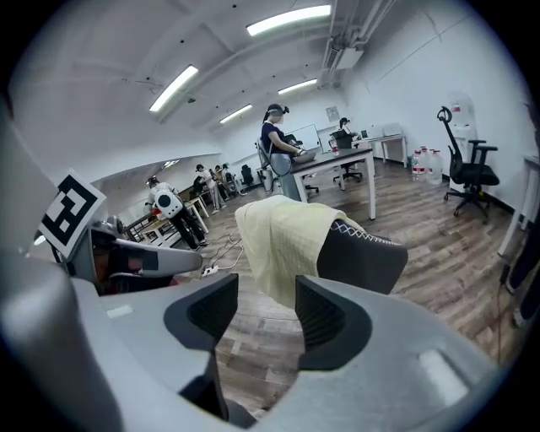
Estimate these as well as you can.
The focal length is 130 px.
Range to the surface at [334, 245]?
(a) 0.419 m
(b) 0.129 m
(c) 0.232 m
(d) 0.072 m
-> b
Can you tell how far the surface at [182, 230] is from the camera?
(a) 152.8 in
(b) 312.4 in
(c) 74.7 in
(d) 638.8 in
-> c
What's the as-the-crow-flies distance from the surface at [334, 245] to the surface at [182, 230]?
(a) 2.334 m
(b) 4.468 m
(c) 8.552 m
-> a
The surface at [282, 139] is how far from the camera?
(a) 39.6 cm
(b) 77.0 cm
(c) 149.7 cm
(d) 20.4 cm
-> c
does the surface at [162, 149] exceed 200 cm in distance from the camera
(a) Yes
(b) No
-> a
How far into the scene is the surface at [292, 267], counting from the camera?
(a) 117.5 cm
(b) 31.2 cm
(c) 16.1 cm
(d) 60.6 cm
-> c
